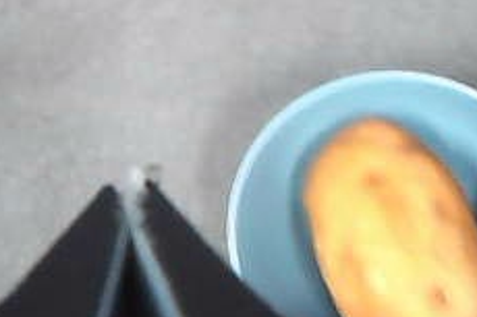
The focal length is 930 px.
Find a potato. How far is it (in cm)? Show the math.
Position in the image: (401, 243)
Edge pixels: (323, 282), (470, 209)
Size in the image = √((470 - 323)² + (282 - 209)²) = 164 px
Physical size ≈ 6.1 cm
Distance from the camera = focal length · physical size / size in the image = 930 · 6.1 / 164 = 34.6 cm
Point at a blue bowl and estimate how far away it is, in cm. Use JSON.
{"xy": [276, 247], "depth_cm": 38.0}
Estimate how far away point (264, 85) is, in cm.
45.0
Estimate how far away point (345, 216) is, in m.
0.35
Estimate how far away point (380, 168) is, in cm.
35.6
